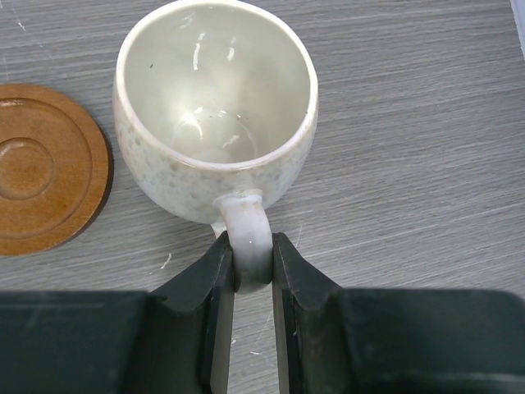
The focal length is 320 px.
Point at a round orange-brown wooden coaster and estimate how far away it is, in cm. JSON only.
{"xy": [55, 153], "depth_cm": 20.7}
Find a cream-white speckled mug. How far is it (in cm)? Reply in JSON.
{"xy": [216, 102], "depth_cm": 17.9}
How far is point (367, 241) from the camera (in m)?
0.243
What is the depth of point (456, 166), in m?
0.260
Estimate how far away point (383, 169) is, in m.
0.250
